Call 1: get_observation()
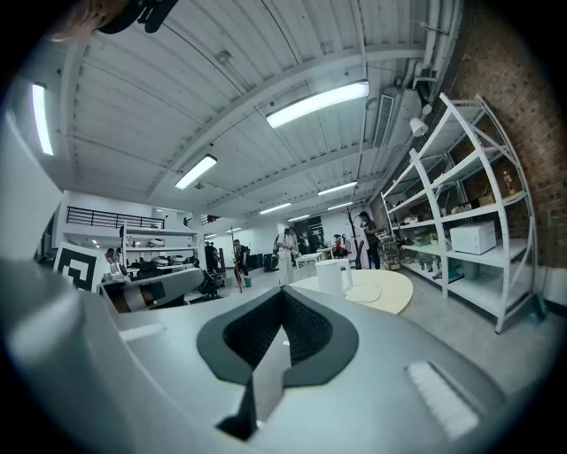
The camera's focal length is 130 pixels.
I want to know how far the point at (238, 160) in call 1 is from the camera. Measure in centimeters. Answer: around 249 cm
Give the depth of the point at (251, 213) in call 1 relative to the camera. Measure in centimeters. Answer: around 535 cm
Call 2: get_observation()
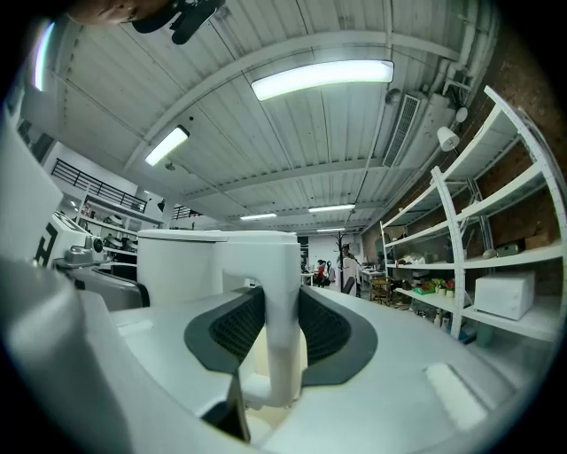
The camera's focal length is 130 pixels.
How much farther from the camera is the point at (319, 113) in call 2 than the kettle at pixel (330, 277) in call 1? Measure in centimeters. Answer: 77 cm
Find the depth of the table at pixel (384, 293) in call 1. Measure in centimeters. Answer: around 59 cm
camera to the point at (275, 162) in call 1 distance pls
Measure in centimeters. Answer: around 282 cm
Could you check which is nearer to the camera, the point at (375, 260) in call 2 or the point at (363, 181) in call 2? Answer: the point at (363, 181) in call 2
